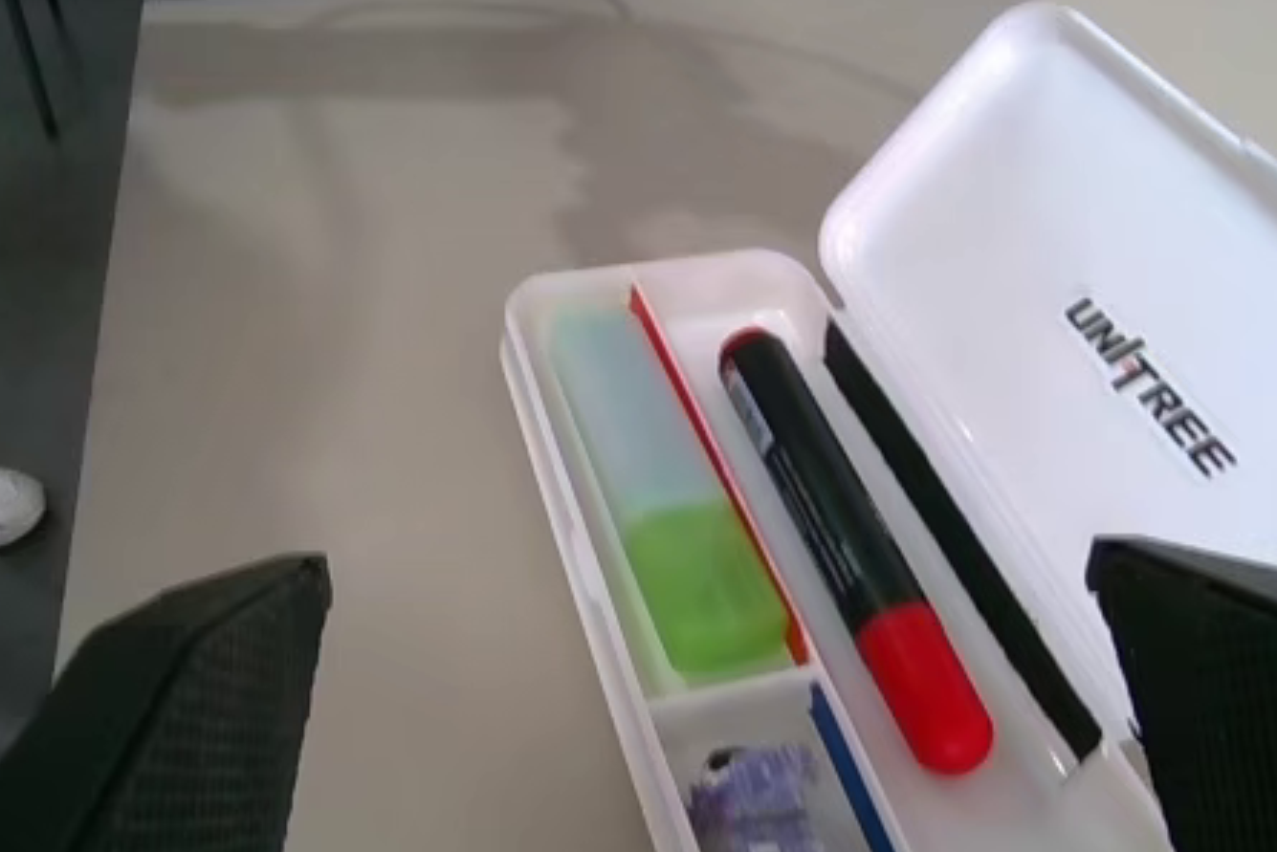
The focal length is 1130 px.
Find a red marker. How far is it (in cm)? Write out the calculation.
Location: (908, 652)
Endpoints: (821, 570), (887, 534)
Apparent span = √((887 - 821)² + (570 - 534)²) = 75 px
True span ≈ 1.7 cm
Distance from the camera = focal length × true span / apparent span = 1130 × 1.7 / 75 = 25.6 cm
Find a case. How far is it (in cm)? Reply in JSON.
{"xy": [1106, 328], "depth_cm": 25.6}
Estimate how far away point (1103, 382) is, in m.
0.252
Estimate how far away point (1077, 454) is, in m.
0.252
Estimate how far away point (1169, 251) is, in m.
0.251
